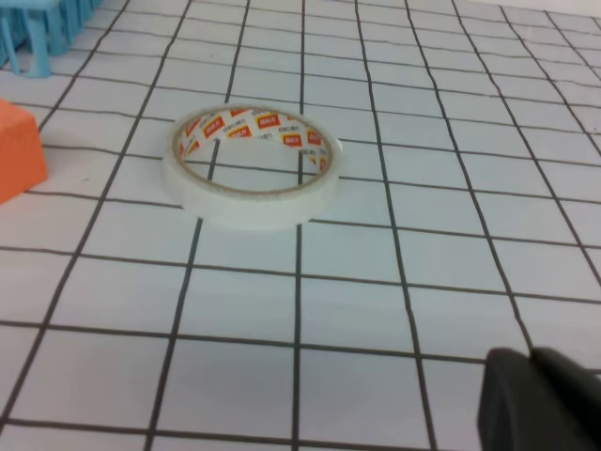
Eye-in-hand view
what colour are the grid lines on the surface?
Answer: Dark, close to black
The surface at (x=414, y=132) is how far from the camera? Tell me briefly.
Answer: I'd estimate 35.3 cm.
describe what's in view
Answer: A roll of white tape sits on a white surface with dark grid lines, with part of an orange block and a blue plastic item at the left and a dark gripper tip at the lower right.
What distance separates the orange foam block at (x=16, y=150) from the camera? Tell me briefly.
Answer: Roughly 25.1 cm.
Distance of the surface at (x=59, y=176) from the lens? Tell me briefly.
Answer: Roughly 27.7 cm from the viewpoint.
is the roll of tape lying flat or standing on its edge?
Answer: It's lying flat on its side.
